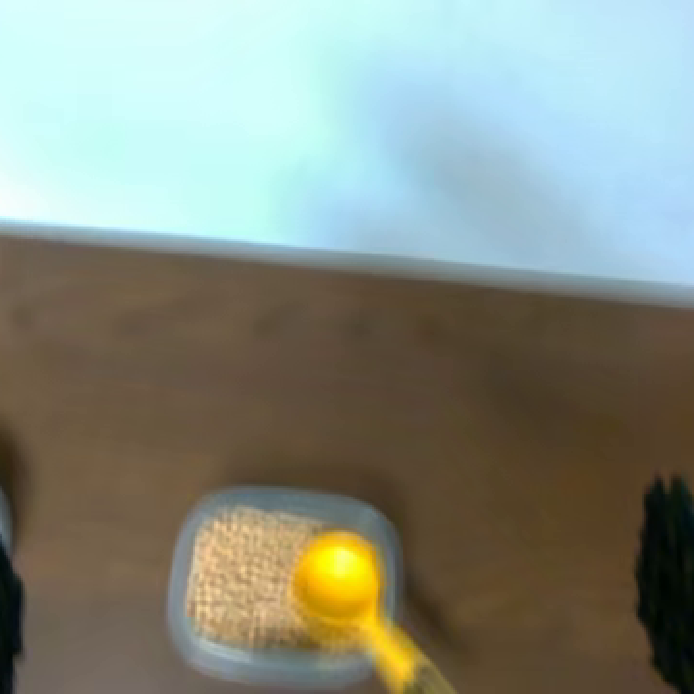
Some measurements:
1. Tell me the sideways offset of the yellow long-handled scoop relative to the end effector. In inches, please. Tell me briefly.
Estimate: 0.9 inches right.
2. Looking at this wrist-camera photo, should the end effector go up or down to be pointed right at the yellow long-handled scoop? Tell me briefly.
Move down in the image.
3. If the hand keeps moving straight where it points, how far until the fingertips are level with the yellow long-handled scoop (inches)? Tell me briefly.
11.1 inches from the fingertips.
